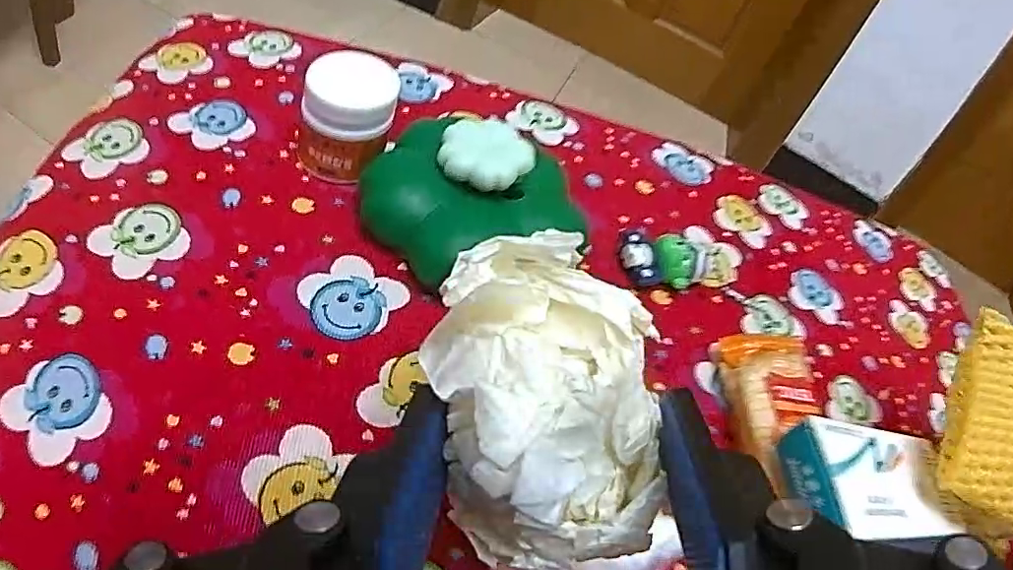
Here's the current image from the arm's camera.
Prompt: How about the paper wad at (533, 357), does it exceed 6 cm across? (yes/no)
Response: No.

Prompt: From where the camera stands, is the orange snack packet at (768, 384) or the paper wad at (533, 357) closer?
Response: Should be the paper wad.

